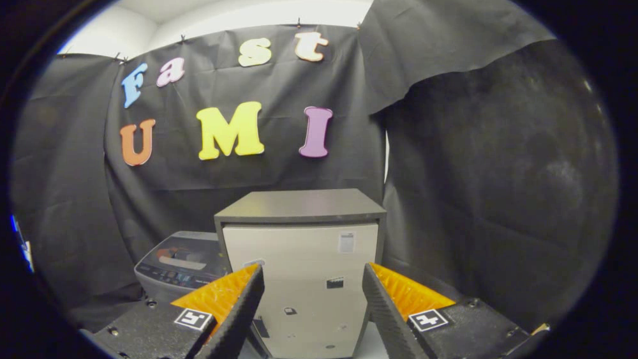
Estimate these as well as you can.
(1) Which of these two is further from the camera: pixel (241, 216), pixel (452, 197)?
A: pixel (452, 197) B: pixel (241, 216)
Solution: A
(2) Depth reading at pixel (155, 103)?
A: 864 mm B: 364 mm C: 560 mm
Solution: A
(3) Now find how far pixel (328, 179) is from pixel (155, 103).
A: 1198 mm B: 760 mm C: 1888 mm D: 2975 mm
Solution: A
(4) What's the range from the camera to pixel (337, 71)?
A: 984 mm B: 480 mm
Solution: A
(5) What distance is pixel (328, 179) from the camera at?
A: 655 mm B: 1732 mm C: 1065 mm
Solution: C
